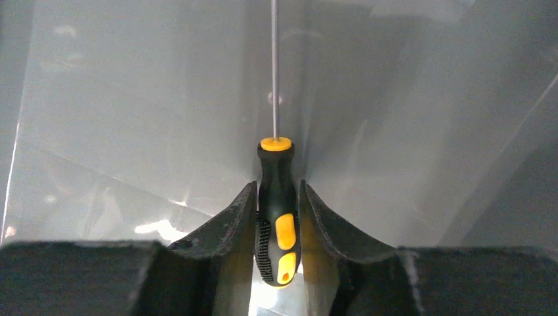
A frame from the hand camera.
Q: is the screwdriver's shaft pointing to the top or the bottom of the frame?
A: toward the top
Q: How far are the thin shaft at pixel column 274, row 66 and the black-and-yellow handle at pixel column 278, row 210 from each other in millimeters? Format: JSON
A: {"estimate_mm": 71}
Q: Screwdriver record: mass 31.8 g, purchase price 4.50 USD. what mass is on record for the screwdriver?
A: 31.8 g
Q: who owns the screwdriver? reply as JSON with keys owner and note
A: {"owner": null, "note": "can't tell the owner from the photo"}
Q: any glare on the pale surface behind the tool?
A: Yes, there are bright reflections on it, strongest near the bottom of the frame.
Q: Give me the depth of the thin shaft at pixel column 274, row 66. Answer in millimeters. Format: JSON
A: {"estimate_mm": 141}
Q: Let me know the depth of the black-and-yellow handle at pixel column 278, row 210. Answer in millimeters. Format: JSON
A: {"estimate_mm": 134}
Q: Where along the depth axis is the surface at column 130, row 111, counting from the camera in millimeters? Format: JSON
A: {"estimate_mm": 149}
